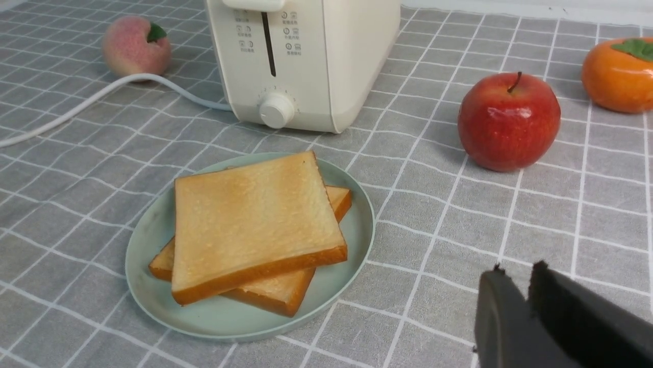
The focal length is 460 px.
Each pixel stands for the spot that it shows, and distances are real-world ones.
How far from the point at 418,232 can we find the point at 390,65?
0.927 feet

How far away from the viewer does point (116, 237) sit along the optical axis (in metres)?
0.383

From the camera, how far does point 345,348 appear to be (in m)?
0.293

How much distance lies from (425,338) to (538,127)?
0.188 metres

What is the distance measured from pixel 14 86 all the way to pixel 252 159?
1.364 ft

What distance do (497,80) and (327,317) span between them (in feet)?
0.778

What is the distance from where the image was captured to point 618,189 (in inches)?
14.98

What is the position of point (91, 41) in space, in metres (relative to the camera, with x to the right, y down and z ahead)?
(-0.376, -0.232, 0.713)

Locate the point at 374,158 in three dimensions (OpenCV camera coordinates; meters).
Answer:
(0.036, -0.032, 0.433)

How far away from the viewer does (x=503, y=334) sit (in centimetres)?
8.6

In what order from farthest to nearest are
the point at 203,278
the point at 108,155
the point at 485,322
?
the point at 108,155 → the point at 203,278 → the point at 485,322

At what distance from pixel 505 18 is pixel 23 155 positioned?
615 mm

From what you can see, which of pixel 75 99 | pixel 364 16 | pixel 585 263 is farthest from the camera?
pixel 75 99

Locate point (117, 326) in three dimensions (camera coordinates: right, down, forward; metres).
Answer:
(-0.150, 0.092, 0.320)

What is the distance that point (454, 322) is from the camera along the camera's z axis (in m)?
0.301

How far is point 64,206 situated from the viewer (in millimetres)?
419

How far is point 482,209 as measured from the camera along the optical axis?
1.231 feet

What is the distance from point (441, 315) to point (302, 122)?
225 millimetres

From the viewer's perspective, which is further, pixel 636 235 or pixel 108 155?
pixel 108 155

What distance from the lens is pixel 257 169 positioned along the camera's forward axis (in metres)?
0.376

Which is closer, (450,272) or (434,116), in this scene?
(450,272)

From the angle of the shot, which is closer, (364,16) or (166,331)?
(166,331)

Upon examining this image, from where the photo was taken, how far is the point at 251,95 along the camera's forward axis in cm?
43.4
